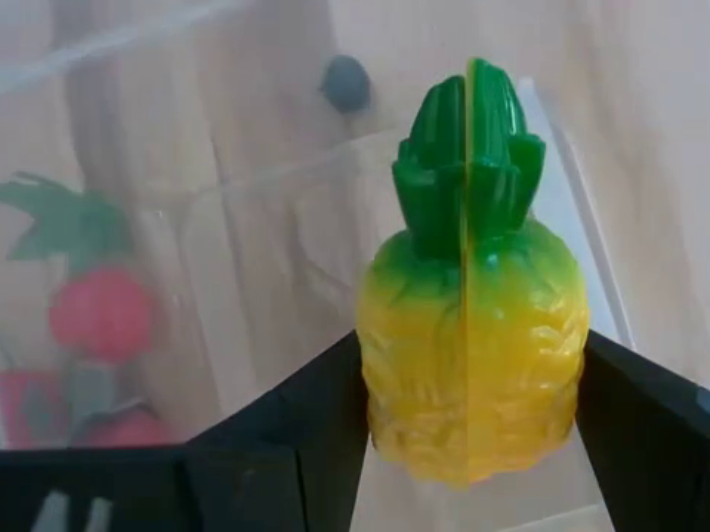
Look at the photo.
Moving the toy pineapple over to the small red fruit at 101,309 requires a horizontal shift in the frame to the left.
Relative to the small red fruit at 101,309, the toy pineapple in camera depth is closer.
